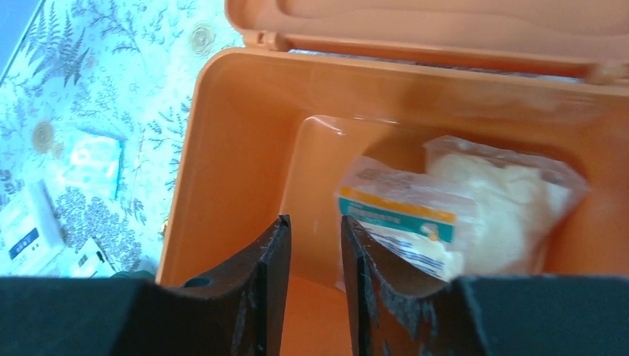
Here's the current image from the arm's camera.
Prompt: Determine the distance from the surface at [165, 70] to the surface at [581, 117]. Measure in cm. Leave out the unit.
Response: 35.5

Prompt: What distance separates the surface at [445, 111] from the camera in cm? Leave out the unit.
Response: 18.2

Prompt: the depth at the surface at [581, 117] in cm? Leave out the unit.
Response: 13.8

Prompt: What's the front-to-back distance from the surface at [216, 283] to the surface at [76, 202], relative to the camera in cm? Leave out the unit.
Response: 31.2

